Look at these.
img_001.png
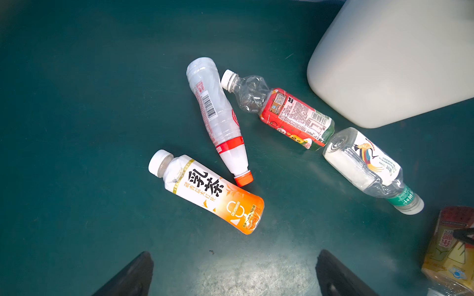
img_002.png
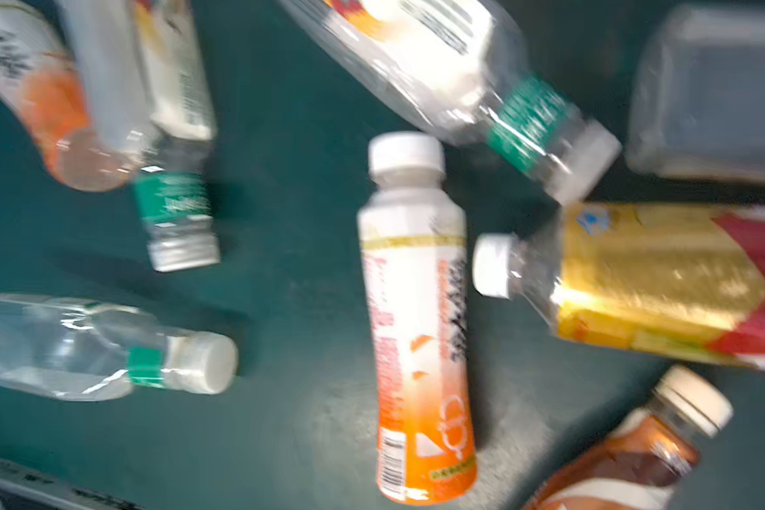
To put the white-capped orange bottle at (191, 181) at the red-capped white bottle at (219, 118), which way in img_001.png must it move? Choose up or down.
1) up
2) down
1
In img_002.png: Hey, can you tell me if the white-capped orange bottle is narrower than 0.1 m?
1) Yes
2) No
1
